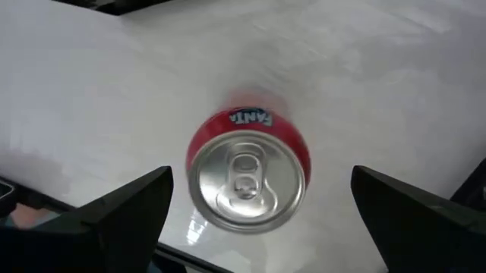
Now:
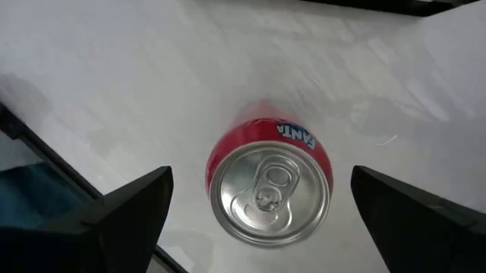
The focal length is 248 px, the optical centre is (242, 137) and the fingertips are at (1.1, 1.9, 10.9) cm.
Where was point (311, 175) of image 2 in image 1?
[277, 151]
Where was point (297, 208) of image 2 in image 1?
[277, 187]
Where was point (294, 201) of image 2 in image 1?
[271, 181]
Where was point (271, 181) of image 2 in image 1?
[241, 170]
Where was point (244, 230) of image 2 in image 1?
[238, 222]
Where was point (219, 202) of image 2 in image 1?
[205, 204]
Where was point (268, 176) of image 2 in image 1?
[237, 166]
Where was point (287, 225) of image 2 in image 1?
[274, 205]
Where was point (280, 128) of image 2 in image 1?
[233, 117]
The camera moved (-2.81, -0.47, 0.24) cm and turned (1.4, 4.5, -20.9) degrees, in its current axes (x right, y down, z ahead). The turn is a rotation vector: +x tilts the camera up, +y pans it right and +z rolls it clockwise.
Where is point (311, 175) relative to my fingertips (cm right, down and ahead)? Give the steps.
Match in image 1: (277, 151)
Lens distortion: small
With the camera's turn undone = (277, 151) rotated by (-1.4, -4.5, 20.9) degrees = (249, 165)
Parallax in x = 249 - 311 = -62 px
Pixels from centre = 249 - 242 = 7 px
Depth = (focal length · move right - pixels from centre · move ahead) / parallax = (248 · (-2.81) - 7 · 0.24) / (-62) = (-696.88 - 1.68) / (-62) = -698.56 / (-62) = 11.3 cm
Right of the camera = (x - centre x) · depth / focal length = (311 - 242) · 11.3 / 248 = 3.1 cm
Down from the camera = (y - centre y) · depth / focal length = (175 - 137) · 11.3 / 248 = 1.7 cm
Offset = (right, down, depth) - fingertips = (3.1, 1.7, 11.3) - (1.1, 1.9, 10.9) = (2.0, -0.2, 0.4) cm
Between the fingers? maybe
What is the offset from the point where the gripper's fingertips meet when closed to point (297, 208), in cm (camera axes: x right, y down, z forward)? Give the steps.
Match in image 1: (277, 187)
Lens distortion: small
With the camera's turn undone = (277, 187) rotated by (-1.4, -4.5, 20.9) degrees = (237, 199)
Parallax in x = 237 - 297 = -60 px
Pixels from centre = 237 - 242 = -5 px
Depth = (focal length · move right - pixels from centre · move ahead) / parallax = (248 · (-2.81) - (-5) · 0.24) / (-60) = (-696.88 - (-1.2)) / (-60) = -695.68 / (-60) = 11.6 cm
Right of the camera = (x - centre x) · depth / focal length = (297 - 242) · 11.6 / 248 = 2.6 cm
Down from the camera = (y - centre y) · depth / focal length = (208 - 137) · 11.6 / 248 = 3.3 cm
Offset = (right, down, depth) - fingertips = (2.6, 3.3, 11.6) - (1.1, 1.9, 10.9) = (1.5, 1.4, 0.7) cm
Between the fingers? maybe
